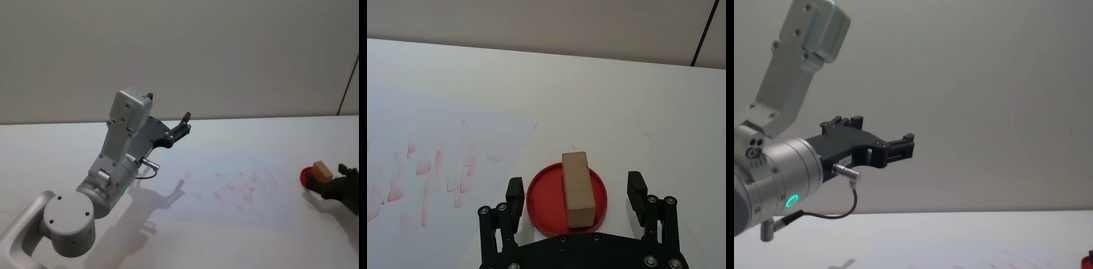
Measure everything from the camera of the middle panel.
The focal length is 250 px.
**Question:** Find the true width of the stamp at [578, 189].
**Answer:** 2.0 centimeters

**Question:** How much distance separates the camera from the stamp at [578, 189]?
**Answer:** The stamp at [578, 189] sits about 17.6 centimeters away.

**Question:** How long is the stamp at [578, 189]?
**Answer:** That's around 5.6 centimeters.

